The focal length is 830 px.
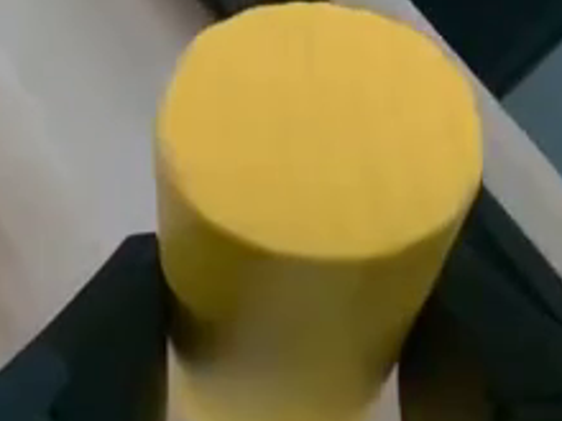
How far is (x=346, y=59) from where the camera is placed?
8.1cm

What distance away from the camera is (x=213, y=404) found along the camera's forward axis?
4.10 inches

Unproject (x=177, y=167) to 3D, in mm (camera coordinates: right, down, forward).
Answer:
(-9, -4, 73)

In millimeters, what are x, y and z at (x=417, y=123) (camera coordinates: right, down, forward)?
(12, -8, 78)

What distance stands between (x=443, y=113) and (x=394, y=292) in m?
0.017

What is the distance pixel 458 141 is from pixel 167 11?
0.501 feet

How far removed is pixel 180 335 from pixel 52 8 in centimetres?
14.3

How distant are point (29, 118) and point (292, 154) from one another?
14.6 centimetres

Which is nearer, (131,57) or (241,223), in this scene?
(241,223)

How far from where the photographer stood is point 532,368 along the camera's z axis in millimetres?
74

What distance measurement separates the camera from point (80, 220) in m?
0.200

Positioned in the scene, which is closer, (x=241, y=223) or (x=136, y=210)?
(x=241, y=223)

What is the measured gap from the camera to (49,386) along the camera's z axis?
66mm

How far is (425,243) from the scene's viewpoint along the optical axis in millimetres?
74

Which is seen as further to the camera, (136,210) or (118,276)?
(136,210)

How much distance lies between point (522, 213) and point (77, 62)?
4.55 inches

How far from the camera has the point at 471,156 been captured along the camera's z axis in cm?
7.7

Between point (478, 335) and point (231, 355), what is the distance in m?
0.026

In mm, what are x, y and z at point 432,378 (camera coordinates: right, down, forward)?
(12, 14, 72)

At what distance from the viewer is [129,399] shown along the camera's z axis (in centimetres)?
6.7

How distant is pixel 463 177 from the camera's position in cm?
7.6
